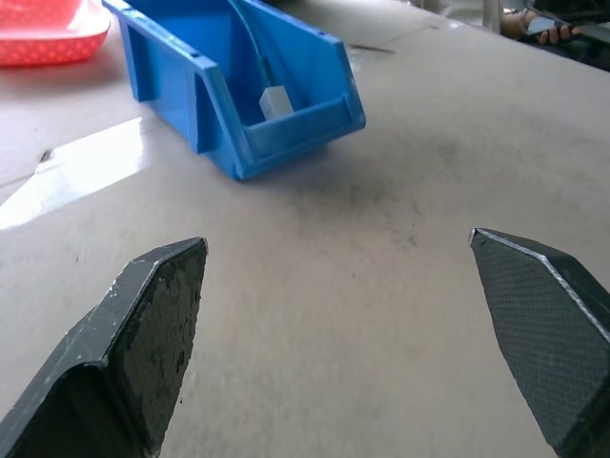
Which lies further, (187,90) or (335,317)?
(187,90)

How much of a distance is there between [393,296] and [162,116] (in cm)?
22.0

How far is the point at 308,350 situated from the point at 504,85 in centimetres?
41.8

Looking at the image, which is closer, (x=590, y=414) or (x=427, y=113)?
(x=590, y=414)

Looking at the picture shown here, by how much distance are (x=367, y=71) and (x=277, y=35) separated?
0.151 metres

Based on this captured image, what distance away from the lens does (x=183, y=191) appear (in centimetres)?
23.9

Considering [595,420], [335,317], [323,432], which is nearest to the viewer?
[595,420]

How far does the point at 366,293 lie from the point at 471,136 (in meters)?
0.217

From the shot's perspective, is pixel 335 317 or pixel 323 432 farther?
pixel 335 317

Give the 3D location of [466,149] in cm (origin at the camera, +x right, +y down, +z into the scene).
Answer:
(13.9, -7.0, 32.2)

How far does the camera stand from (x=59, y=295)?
0.174 m

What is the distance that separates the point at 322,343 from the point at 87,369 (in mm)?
131

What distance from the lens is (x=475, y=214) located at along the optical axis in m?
0.261

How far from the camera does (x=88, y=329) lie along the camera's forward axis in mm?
60

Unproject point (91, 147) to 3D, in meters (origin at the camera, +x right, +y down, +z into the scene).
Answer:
(-0.147, -0.057, 0.255)

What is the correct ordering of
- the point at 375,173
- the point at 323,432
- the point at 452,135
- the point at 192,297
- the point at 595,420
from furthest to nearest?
the point at 452,135
the point at 375,173
the point at 323,432
the point at 192,297
the point at 595,420

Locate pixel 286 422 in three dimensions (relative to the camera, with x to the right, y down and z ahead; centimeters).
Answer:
(-0.7, 7.6, 14.8)

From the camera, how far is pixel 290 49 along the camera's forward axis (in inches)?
11.38

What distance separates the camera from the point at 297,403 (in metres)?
0.154

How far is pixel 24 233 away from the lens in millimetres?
198

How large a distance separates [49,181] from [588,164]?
420 mm

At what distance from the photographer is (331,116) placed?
25.5 centimetres

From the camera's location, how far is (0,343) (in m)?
0.154
